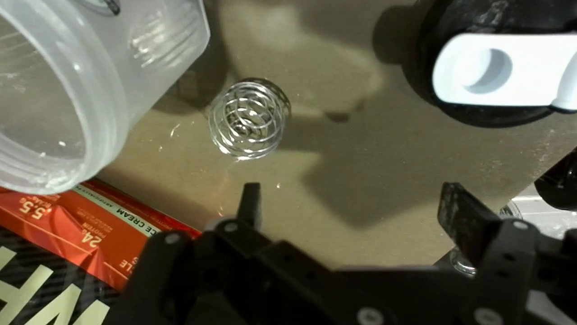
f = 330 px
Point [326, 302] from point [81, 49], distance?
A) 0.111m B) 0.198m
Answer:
A
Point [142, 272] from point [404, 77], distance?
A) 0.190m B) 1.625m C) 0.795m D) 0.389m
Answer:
A
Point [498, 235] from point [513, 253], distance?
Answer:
0.016m
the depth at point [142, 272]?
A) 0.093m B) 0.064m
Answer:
A
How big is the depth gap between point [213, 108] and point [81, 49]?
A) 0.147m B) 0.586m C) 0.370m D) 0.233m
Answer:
A
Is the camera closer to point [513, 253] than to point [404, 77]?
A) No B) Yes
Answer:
B
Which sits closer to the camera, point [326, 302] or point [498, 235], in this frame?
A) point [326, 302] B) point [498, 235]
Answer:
A
